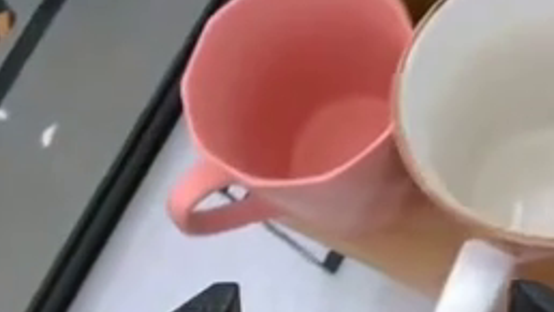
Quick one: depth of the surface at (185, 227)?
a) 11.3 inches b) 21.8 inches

a)

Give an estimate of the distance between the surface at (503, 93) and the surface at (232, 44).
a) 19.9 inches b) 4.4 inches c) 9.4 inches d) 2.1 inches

b)

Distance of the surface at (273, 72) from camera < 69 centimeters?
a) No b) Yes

b)

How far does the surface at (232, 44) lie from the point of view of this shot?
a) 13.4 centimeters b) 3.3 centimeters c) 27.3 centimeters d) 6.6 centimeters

c)

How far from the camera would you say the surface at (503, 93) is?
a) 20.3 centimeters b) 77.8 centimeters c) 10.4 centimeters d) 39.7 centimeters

a)

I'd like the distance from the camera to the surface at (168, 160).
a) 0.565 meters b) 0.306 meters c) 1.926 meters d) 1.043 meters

a)

